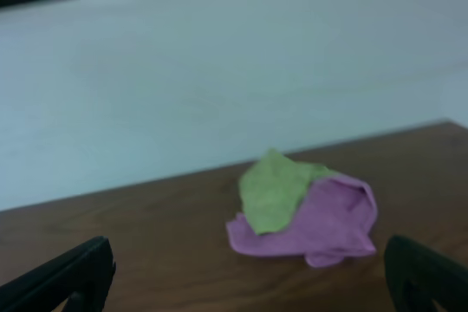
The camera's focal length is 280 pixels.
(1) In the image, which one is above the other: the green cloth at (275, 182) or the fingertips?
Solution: the green cloth at (275, 182)
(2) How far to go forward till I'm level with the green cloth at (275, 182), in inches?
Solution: 13.4 in
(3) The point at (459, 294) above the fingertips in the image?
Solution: no
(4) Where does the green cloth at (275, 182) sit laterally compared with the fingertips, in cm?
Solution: right 4.9 cm
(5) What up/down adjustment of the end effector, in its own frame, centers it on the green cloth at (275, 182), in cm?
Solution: down 16.8 cm
